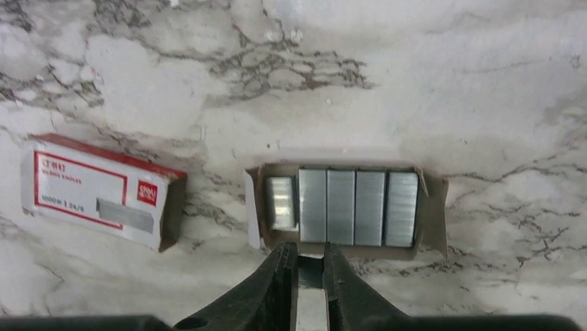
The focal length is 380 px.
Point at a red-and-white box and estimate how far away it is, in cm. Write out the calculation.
Position in the image: (93, 187)
Endpoints: (22, 167), (180, 213)
Size in the image = sqrt((180 - 22)^2 + (213 - 167)^2) = 165 px
Actual size ≈ 7.1 cm
Distance = focal length * actual size / size in the image = 380 * 7.1 / 165 = 16.4 cm
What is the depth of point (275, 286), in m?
0.098
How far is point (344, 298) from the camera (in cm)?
8.8
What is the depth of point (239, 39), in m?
0.157
